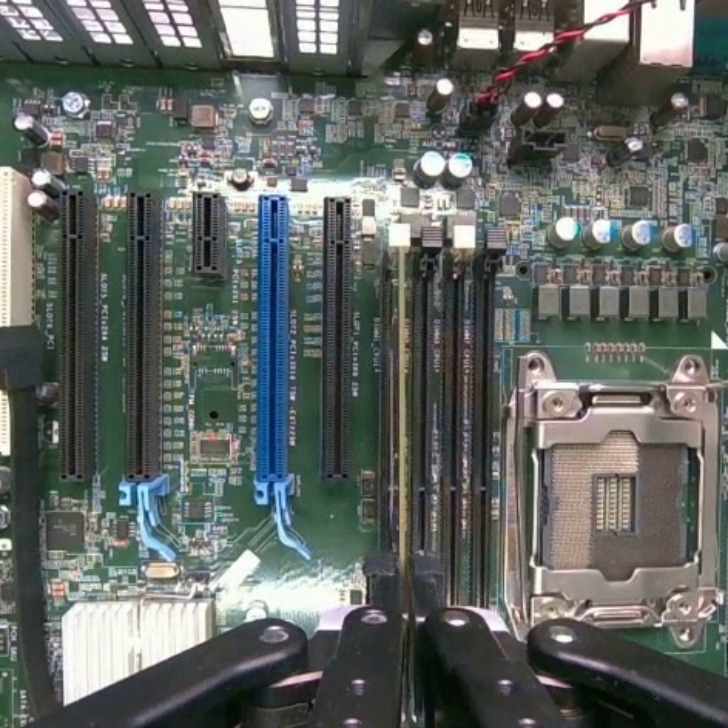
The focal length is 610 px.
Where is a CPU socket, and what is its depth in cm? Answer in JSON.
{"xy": [610, 531], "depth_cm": 20.8}
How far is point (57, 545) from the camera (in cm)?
19.6
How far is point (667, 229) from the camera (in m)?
0.209
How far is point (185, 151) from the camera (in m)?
0.198
